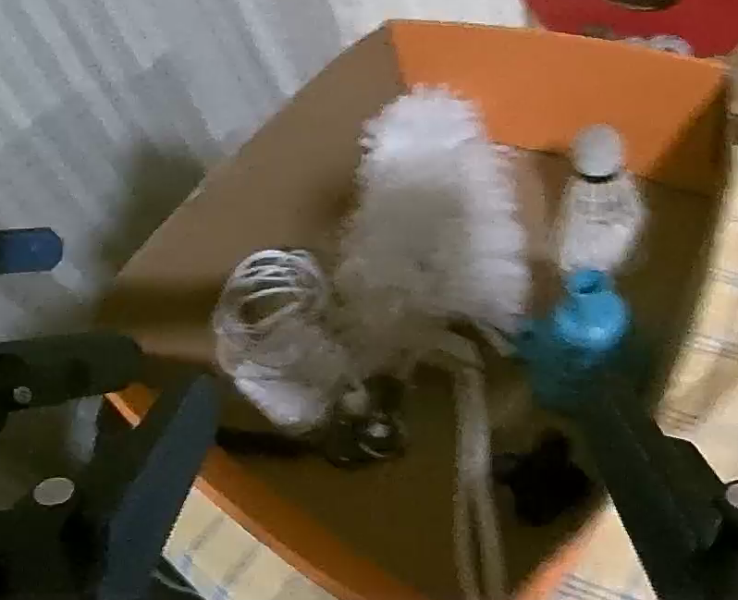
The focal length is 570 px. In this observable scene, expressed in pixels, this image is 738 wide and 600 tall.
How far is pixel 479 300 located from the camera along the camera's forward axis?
0.895 feet

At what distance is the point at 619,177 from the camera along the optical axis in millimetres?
268

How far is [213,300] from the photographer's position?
0.339 metres

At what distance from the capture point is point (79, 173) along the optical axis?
0.430 m

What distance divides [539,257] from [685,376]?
0.367 ft

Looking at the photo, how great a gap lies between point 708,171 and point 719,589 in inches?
11.89

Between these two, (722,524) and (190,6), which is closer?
(722,524)

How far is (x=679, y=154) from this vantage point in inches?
11.64

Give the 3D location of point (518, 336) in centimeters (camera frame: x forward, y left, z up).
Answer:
(27.8, -7.4, -1.9)

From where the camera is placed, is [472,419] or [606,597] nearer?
[606,597]

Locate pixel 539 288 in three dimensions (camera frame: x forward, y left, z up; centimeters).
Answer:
(31.2, -9.6, 0.5)

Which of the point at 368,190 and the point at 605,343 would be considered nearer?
the point at 605,343

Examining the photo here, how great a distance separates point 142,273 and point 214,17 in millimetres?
246

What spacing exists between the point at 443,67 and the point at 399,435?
9.52 inches

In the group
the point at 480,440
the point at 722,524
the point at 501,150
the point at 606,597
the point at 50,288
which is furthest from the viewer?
the point at 50,288

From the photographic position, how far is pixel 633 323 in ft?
0.916

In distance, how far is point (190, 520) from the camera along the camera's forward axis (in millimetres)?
297

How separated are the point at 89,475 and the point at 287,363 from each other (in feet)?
0.787

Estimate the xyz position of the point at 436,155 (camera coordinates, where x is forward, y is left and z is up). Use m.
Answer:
(0.320, -0.039, 0.083)

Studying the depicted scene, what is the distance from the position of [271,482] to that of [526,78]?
0.284 m

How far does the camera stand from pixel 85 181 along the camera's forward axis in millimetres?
438

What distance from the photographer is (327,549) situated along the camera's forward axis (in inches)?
9.22

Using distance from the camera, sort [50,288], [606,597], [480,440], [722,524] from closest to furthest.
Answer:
[722,524] < [606,597] < [480,440] < [50,288]
